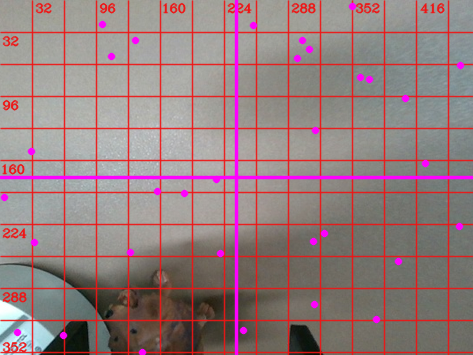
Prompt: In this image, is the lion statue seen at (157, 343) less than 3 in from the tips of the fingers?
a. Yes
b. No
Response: a

